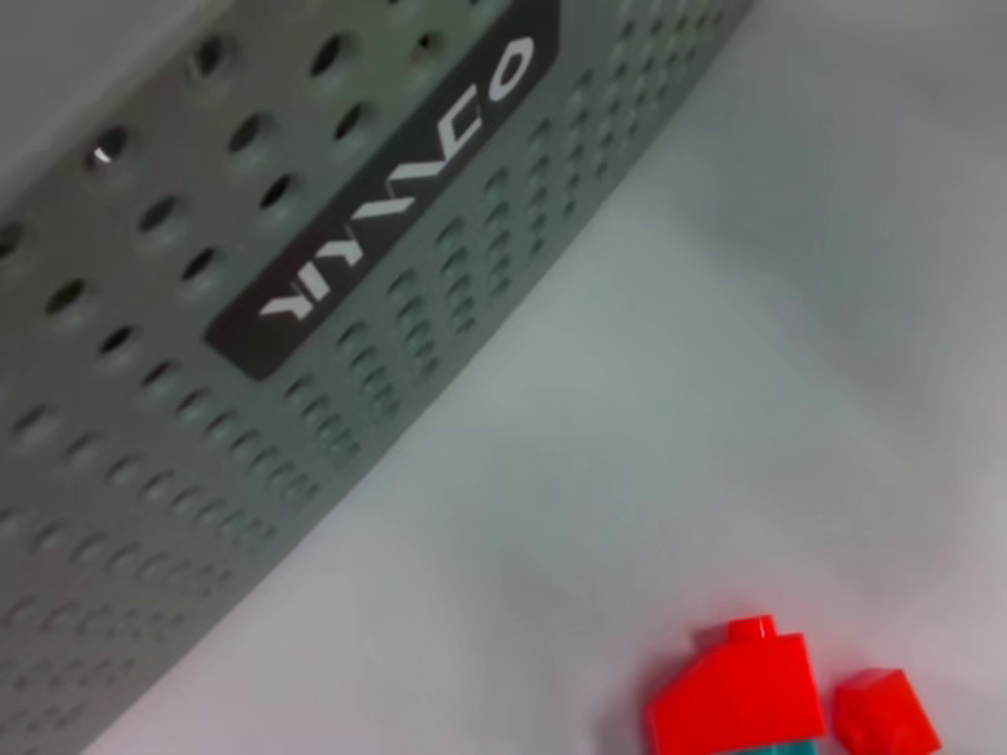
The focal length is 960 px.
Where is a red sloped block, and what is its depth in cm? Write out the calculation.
Position in the image: (746, 696)
Opposite edges: (653, 700), (812, 673)
Apparent size = sqrt((812 - 653)**2 + (700 - 673)**2) = 161 px
Actual size ~ 3.1 cm
Distance = focal length * actual size / apparent size = 960 * 3.1 / 161 = 18.5 cm
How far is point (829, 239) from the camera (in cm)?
22.2
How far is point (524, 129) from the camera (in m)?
0.134
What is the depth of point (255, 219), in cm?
9.2
